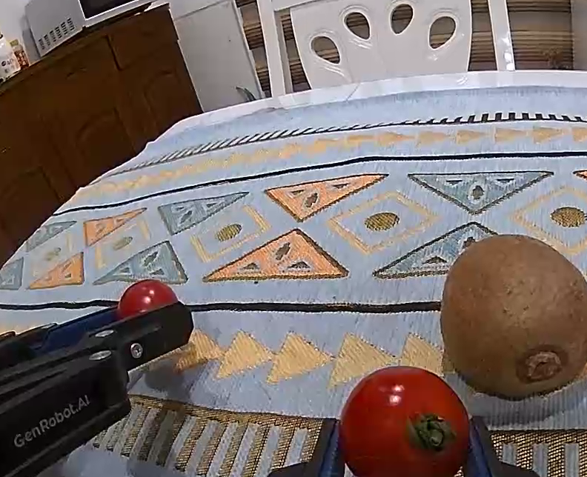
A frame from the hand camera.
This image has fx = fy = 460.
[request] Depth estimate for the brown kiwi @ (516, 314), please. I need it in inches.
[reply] 5
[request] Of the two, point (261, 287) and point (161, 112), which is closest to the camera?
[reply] point (261, 287)
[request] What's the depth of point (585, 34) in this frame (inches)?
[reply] 41
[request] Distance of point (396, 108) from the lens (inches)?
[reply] 16
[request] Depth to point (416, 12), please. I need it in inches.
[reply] 24
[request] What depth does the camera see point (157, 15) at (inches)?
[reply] 65
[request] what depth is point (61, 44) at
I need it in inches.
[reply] 56
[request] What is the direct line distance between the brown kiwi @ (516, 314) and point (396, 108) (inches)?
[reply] 12
